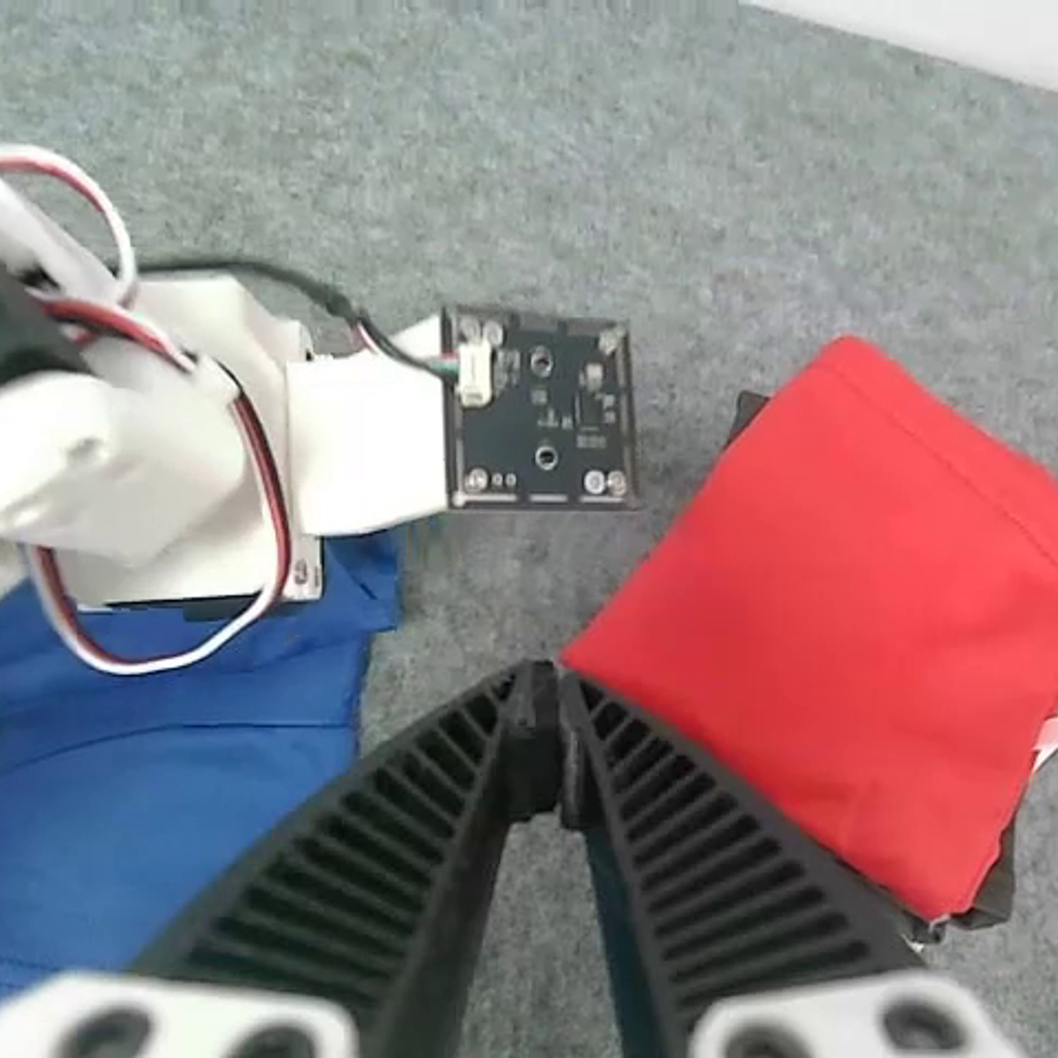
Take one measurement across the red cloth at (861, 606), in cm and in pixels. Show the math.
Actual span ≈ 13.2 cm
Edges: (702, 493), (1036, 730)
Span in the image = √((1036 - 702)² + (730 - 493)²) = 410 px
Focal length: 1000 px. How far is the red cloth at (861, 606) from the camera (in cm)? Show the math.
Distance from the camera = focal length · actual span / span in the image = 1000 · 13.2 / 410 = 32.2 cm
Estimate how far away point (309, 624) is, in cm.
32.0
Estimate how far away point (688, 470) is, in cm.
38.9
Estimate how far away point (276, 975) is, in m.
0.08
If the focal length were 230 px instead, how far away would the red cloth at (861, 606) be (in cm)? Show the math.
Distance from the camera = focal length · actual span / span in the image = 230 · 13.2 / 410 = 7.4 cm
